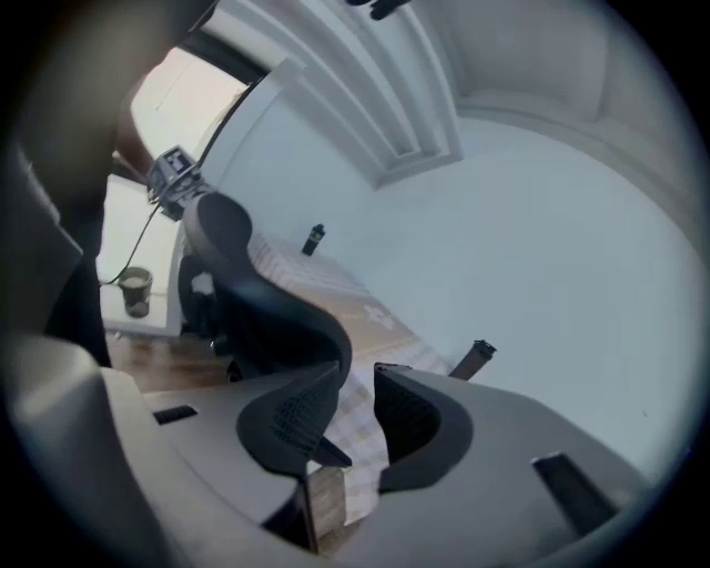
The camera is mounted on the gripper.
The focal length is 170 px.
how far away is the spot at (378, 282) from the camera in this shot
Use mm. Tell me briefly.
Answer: It's about 1037 millimetres away.
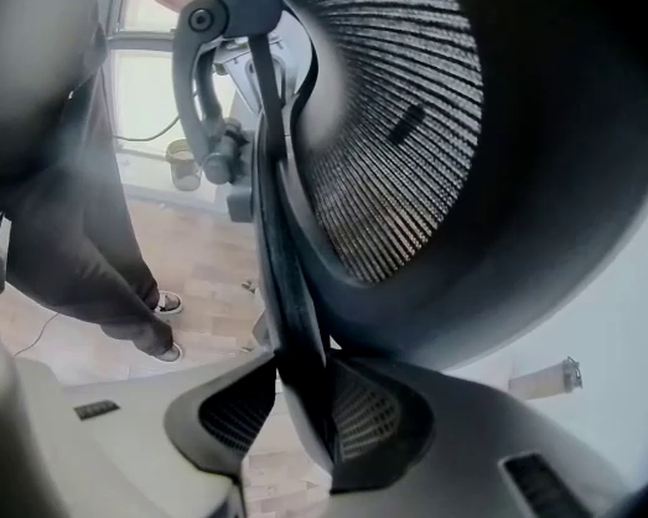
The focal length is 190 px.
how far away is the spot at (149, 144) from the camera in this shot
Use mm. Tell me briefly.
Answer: It's about 823 millimetres away.
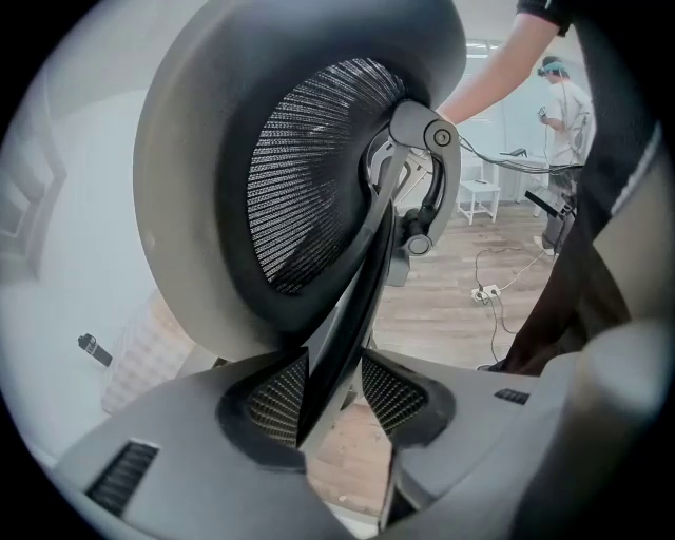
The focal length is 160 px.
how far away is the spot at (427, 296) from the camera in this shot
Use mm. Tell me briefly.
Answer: It's about 1075 millimetres away.
